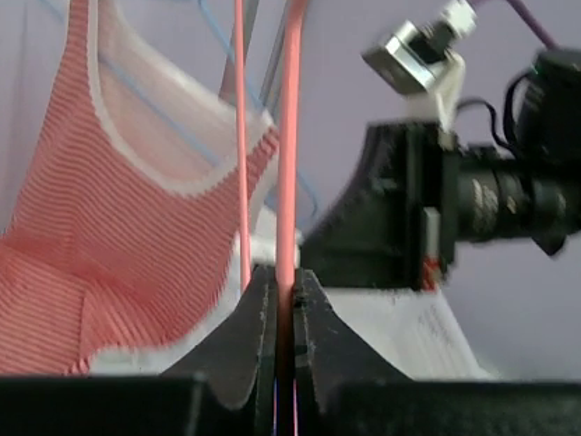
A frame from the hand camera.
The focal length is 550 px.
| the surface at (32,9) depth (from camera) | 24.5 inches |
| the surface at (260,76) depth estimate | 39.9 inches |
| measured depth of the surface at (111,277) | 27.1 inches |
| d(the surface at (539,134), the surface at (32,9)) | 22.4 inches |
